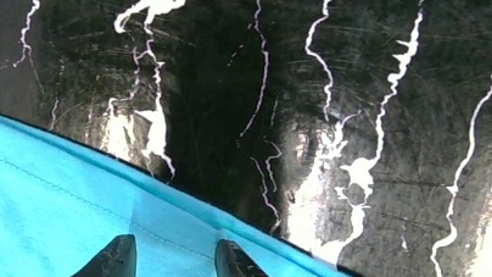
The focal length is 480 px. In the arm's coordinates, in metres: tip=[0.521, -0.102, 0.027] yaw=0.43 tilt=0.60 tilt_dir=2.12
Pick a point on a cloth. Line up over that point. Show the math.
Cloth: at (29, 201)
Spot straight below the gripper: (178, 242)
Gap right in the image ≈ -0.050 m
Gap up in the image ≈ 0.013 m
Image right, in the arm's axes = (cos(yaw), sin(yaw)) = (cos(0.43), sin(0.43)) = (0.909, 0.417)
Image up, in the arm's axes = (-sin(yaw), cos(yaw)) = (-0.417, 0.909)
Move = gap right × image right + gap up × image up = -0.050 × (0.909, 0.417) + 0.013 × (-0.417, 0.909) = (-0.051, -0.009) m
New position = tip + move = (0.521, -0.102) + (-0.051, -0.009) = (0.470, -0.111) m
Distance to move = √((-0.051)² + (-0.009)²) = 0.052 m
Lined up before the move (within 0.02 m)? 0.052 ≥ 0.02, so no
